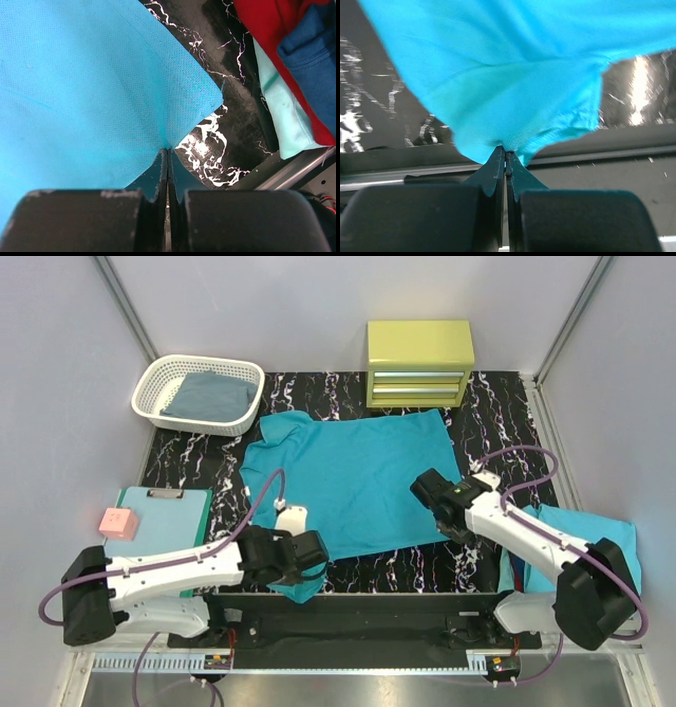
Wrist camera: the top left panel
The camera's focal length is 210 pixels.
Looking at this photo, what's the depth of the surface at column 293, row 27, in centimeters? 15.8cm
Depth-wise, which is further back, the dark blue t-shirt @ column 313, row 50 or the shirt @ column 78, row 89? the shirt
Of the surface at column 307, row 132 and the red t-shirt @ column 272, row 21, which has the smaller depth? the red t-shirt @ column 272, row 21
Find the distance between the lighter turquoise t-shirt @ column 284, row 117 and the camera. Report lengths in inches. 8.1in
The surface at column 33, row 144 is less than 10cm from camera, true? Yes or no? no
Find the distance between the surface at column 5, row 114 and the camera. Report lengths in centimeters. 18.1cm
